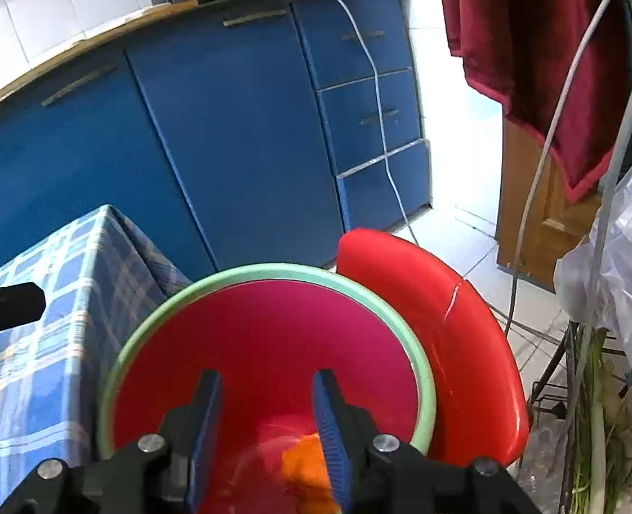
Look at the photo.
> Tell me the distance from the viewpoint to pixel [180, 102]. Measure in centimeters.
59.7 cm
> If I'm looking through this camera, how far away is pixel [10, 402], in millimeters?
156 mm
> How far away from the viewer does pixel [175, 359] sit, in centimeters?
29.0 cm
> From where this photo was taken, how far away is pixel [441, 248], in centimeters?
103.7 cm
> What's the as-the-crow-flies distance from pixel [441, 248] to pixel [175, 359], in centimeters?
92.2 cm
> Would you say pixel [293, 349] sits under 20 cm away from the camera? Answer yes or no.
no
